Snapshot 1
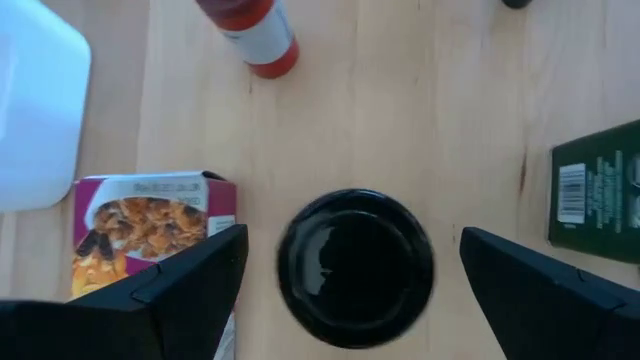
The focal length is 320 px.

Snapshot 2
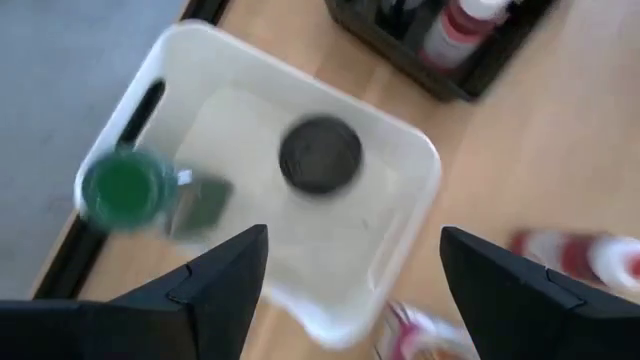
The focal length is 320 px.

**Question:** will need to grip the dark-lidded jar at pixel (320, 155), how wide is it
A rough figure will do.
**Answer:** 4 cm

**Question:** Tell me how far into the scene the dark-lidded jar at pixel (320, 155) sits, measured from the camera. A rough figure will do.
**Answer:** 16 cm

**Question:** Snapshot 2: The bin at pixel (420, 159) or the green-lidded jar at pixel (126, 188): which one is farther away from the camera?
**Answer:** The bin

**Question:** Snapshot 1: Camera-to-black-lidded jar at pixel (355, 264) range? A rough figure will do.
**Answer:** 9 cm

